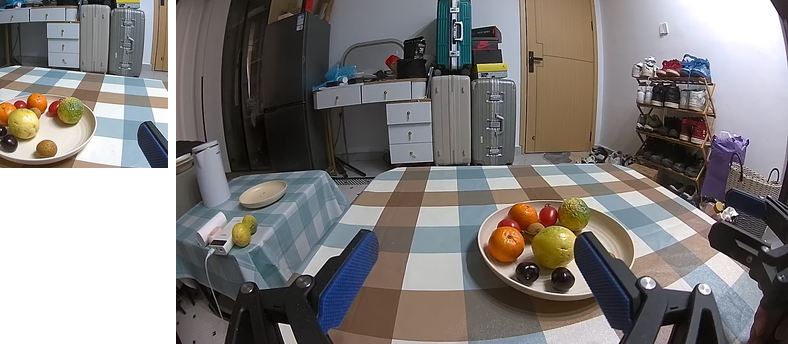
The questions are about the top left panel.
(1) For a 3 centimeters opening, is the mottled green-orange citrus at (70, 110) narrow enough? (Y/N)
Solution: N
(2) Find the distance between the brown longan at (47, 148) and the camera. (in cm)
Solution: Its depth is about 23.3 centimeters.
